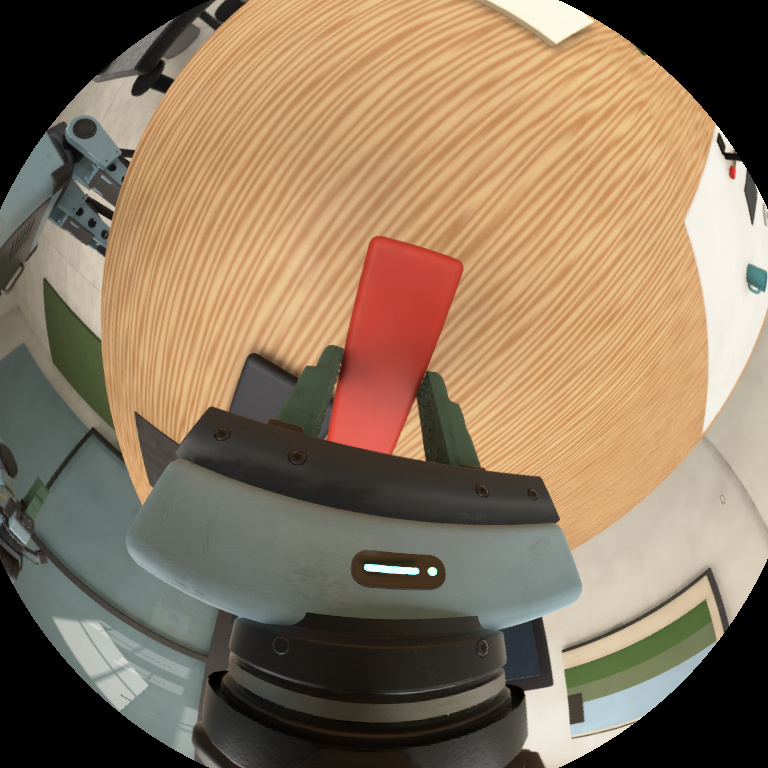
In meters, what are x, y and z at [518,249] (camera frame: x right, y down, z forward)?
(0.141, -0.141, 0.216)

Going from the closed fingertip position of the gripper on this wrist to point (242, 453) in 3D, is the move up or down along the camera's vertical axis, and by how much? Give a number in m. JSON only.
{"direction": "down", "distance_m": 0.023}

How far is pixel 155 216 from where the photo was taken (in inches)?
7.04

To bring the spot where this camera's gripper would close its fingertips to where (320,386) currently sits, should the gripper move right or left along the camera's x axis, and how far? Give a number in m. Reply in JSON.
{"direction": "left", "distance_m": 0.026}

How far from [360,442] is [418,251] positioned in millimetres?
127

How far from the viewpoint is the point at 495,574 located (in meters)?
0.041

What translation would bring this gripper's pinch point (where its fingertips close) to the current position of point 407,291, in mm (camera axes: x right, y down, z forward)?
(13, -40, -32)

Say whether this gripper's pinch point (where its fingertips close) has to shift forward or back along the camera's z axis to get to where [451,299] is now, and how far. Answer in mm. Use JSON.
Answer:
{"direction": "back", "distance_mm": 29}

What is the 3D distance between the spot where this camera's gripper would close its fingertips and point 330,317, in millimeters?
140

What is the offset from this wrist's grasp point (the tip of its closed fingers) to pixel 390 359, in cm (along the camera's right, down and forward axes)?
(0.5, -0.7, -1.2)

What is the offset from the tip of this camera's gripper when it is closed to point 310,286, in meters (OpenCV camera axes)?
(-0.075, -0.095, 0.092)

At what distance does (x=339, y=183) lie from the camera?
0.188 metres

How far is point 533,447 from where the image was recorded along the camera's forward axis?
1.204 feet

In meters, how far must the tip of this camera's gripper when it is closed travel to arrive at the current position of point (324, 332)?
0.145

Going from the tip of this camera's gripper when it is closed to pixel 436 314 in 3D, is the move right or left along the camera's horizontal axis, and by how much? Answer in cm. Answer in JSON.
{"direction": "right", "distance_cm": 2.9}

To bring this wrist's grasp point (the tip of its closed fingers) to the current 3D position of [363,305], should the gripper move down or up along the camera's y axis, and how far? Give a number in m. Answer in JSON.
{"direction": "up", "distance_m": 0.033}

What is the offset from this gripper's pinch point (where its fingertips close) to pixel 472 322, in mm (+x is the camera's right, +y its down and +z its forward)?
(98, -61, 110)

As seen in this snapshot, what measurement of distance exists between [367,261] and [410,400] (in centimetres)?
8.5

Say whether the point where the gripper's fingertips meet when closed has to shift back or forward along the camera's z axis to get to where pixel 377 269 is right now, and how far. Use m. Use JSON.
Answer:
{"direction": "back", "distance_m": 0.037}

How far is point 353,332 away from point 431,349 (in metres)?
0.044
